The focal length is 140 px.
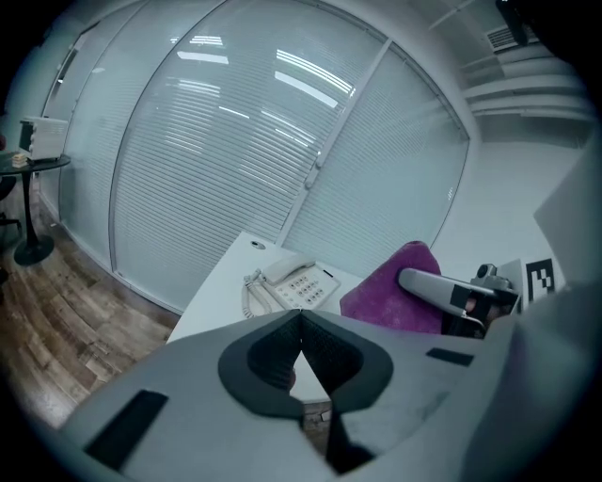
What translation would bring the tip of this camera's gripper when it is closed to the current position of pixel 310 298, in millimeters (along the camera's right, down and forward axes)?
(11, 93, 234)

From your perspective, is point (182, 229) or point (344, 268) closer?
point (182, 229)

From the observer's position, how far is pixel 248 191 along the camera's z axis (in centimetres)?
60.7

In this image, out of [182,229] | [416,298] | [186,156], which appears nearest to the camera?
[416,298]

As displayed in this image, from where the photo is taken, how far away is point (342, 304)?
0.193 meters

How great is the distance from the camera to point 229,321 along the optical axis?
221 mm

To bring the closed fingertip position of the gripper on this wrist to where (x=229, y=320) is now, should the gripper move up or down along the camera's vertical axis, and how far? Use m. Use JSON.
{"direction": "down", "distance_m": 0.092}

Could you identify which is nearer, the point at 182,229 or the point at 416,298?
the point at 416,298

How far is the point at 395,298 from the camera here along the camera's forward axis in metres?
0.133

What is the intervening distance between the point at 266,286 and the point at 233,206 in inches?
17.81

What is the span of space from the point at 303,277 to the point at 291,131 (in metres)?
0.622

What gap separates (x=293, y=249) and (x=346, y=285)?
327 mm

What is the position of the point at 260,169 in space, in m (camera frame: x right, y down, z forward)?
(-0.193, -0.319, 0.585)

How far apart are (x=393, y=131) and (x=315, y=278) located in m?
0.907

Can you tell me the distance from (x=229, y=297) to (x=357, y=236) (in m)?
0.713

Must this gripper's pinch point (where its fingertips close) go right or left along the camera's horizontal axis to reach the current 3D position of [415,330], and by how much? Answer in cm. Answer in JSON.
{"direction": "right", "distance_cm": 11.0}

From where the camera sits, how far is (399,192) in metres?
0.739

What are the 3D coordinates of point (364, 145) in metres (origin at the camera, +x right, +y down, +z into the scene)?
(0.318, -0.496, 0.624)

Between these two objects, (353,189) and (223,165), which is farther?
(353,189)

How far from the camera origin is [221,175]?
1.834ft

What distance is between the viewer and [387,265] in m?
0.153

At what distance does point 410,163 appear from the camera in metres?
0.689

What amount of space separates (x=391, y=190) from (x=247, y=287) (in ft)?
2.849

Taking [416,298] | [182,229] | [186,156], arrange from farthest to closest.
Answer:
1. [182,229]
2. [186,156]
3. [416,298]

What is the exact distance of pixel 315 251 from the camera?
776 millimetres

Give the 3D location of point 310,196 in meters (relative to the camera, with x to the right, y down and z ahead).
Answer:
(0.037, -0.217, 0.670)

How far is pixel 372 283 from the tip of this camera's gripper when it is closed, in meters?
0.090
